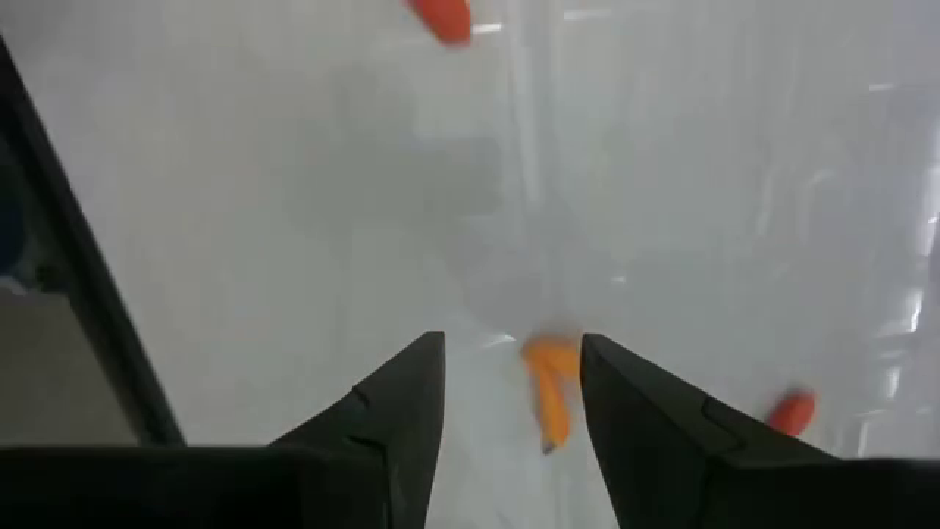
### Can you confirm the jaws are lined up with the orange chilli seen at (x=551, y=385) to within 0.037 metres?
No

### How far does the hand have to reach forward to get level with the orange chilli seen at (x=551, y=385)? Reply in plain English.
The gripper's remaining advance to be level with the orange chilli seen at (x=551, y=385) is 96 millimetres.

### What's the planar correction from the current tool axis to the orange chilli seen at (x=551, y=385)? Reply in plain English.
To center the orange chilli seen at (x=551, y=385) on the tool axis, the gripper moves 27 millimetres to the right and 76 millimetres down.

